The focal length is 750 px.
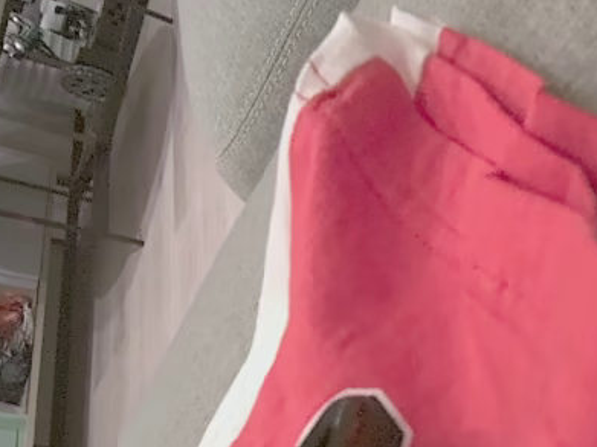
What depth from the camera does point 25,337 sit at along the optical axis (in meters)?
2.31

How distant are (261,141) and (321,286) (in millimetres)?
351

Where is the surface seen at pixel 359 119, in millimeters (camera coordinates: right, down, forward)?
(11, -18, 132)

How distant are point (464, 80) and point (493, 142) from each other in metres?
0.02

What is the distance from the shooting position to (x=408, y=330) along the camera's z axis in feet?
0.37

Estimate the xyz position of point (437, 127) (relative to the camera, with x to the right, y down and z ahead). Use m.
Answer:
(0.024, -0.016, 0.129)

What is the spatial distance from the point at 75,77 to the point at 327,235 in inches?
100.62

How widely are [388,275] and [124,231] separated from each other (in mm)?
2191

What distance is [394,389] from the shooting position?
0.363 ft

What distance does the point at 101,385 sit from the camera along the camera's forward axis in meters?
2.20

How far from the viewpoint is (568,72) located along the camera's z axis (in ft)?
0.45

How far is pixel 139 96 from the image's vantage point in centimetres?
243.5

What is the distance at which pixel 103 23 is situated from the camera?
245.2 centimetres

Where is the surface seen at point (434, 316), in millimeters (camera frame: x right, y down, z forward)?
(20, 14, 112)

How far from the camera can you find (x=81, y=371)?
244.0cm

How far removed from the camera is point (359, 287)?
122mm
